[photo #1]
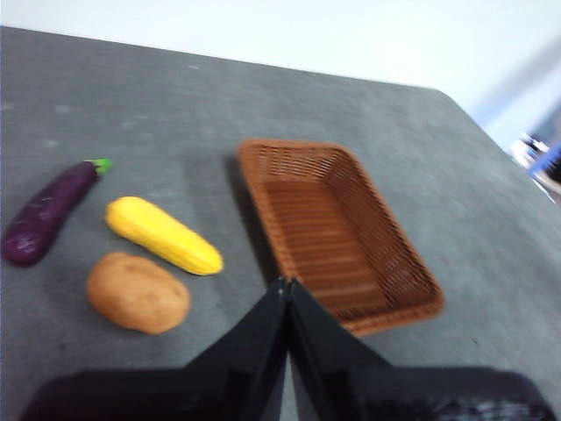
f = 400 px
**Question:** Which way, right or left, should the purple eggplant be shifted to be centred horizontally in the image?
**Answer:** right

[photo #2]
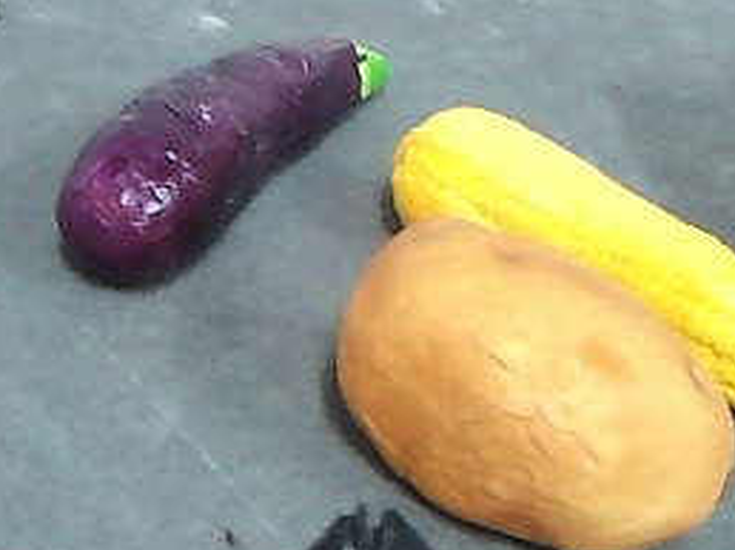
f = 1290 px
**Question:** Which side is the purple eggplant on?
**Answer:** left

